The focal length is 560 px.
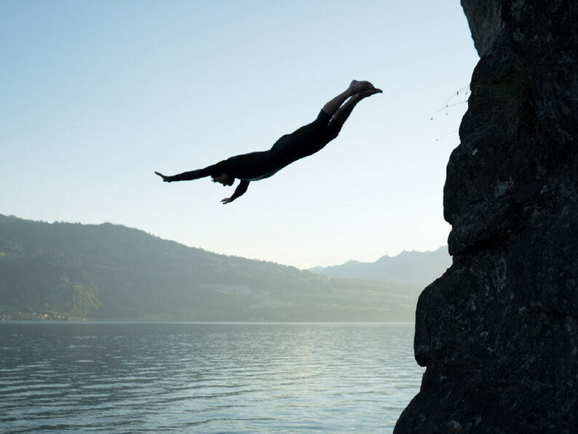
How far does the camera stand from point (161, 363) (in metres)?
78.0

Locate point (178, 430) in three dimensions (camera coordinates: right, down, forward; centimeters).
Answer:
(-647, 1245, 3236)

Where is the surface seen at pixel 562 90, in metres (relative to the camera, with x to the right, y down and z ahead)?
(3.15, -1.46, 6.68)

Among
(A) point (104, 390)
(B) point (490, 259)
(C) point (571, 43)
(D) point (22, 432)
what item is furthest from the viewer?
(A) point (104, 390)

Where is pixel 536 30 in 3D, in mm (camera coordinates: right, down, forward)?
(2959, -2232, 6917)

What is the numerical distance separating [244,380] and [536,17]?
56.1 m

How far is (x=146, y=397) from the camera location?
45.9m

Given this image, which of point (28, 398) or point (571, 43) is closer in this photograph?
point (571, 43)

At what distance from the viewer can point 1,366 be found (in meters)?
66.8

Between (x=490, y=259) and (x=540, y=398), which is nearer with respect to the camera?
(x=540, y=398)

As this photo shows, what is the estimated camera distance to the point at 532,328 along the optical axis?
7.20 metres

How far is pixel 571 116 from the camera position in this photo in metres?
6.72

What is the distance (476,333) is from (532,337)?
1.00 meters

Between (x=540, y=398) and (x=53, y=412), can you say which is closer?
(x=540, y=398)

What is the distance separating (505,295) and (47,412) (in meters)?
37.5

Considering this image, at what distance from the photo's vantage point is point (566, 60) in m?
6.54

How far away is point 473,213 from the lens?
8.41 metres

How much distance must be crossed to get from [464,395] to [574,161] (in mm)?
3389

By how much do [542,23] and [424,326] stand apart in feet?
15.4

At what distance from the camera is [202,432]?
32.3 metres

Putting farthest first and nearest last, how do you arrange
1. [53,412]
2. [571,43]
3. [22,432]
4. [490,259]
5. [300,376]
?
[300,376]
[53,412]
[22,432]
[490,259]
[571,43]

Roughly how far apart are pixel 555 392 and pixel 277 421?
3179 centimetres
